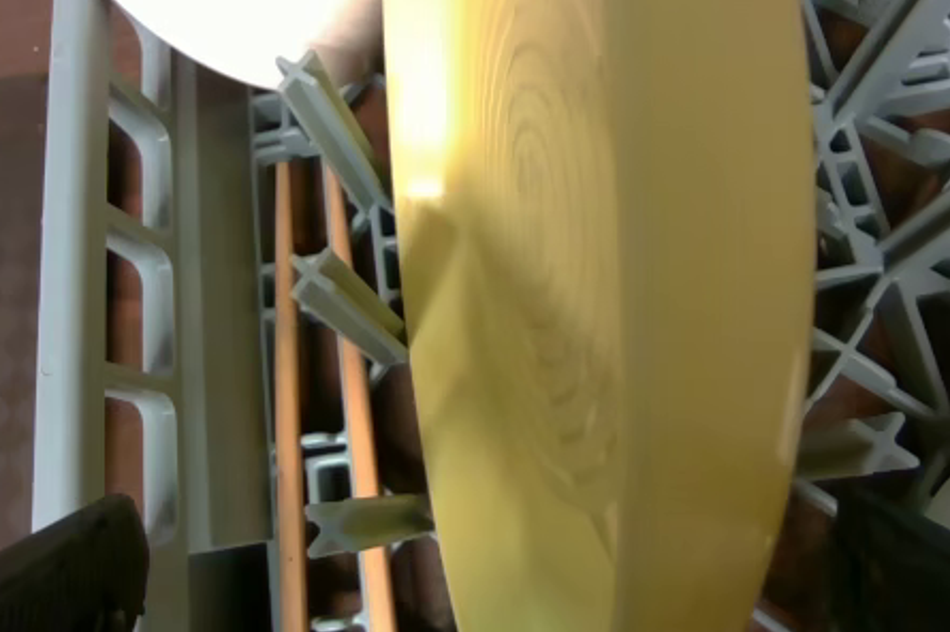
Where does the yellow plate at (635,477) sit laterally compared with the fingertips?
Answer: Right 1.2 centimetres.
